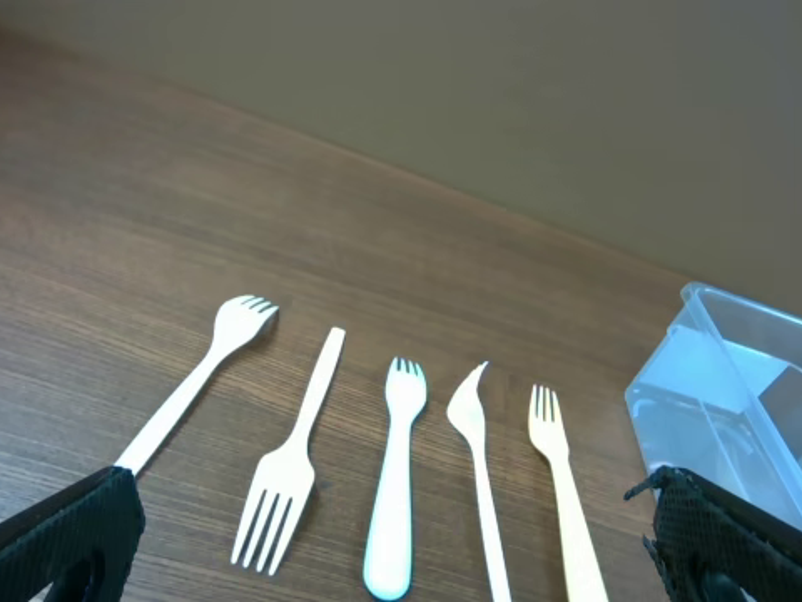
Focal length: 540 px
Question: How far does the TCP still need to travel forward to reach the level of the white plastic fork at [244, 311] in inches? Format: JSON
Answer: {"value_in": 8.9}

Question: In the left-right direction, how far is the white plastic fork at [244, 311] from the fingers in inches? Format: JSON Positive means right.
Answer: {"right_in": -3.8}

